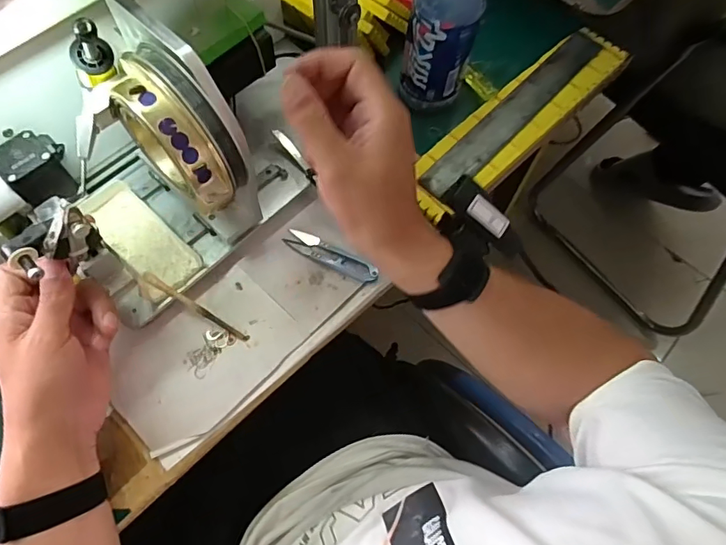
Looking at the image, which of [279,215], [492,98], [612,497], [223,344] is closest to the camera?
[612,497]

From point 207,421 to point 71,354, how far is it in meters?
0.123

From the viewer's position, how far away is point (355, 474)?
51.8 cm

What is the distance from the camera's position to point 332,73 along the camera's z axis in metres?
0.327

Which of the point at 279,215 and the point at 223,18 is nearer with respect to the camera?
the point at 223,18

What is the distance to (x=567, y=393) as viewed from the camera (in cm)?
44.0

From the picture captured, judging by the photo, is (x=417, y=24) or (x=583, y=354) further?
(x=417, y=24)

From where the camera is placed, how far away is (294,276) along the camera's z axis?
474mm

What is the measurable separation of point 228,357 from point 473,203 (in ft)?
0.829

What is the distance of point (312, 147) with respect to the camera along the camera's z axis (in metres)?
0.320

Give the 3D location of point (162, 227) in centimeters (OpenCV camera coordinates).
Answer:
(-19.4, -4.3, 46.3)

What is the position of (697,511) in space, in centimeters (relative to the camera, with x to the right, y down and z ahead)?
(17.0, 12.2, 25.4)

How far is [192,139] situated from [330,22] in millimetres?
198

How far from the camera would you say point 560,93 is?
22.42 inches

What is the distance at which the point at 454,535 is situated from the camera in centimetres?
33.7

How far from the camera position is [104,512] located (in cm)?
36.6

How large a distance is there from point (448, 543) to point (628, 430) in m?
0.146

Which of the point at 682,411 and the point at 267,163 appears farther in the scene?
the point at 267,163

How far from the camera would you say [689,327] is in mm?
1089

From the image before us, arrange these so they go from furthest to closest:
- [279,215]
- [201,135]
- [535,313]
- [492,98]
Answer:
1. [492,98]
2. [279,215]
3. [535,313]
4. [201,135]

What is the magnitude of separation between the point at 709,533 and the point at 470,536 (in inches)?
5.36

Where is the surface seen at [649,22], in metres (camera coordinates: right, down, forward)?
(0.462, -0.404, 0.803)
